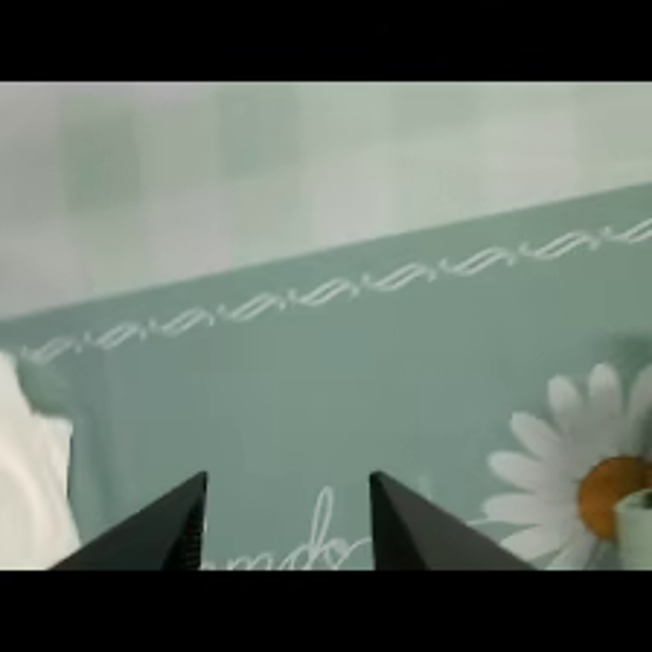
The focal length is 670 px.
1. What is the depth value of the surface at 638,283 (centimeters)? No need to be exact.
The camera is 30 centimeters from the surface at 638,283.
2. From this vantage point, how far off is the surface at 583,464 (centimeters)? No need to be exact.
The surface at 583,464 sits about 31 centimeters away.
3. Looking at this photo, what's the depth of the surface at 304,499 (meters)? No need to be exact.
The camera is 0.33 meters from the surface at 304,499.
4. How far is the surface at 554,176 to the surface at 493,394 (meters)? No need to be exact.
Roughly 0.10 meters in a straight line.
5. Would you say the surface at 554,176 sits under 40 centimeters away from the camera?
yes
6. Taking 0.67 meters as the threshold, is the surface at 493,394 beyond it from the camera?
no
